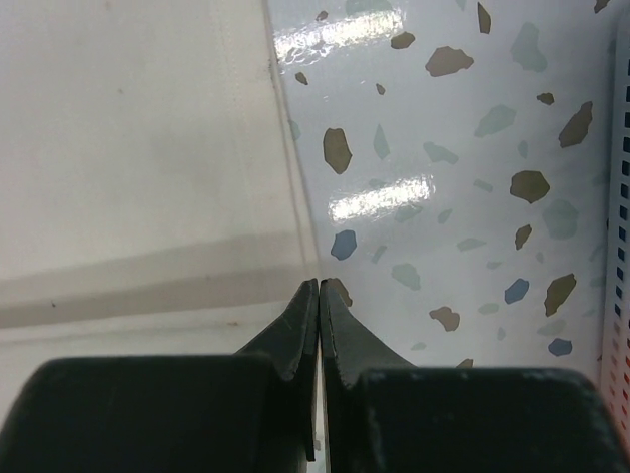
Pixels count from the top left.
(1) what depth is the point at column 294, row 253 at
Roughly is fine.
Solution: 194 millimetres.
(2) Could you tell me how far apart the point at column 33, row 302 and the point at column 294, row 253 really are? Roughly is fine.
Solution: 129 millimetres.
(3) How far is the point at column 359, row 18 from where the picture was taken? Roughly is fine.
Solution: 164 millimetres.
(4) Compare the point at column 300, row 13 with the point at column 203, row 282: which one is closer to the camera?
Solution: The point at column 300, row 13.
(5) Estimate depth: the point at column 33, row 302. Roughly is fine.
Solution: 190 millimetres.
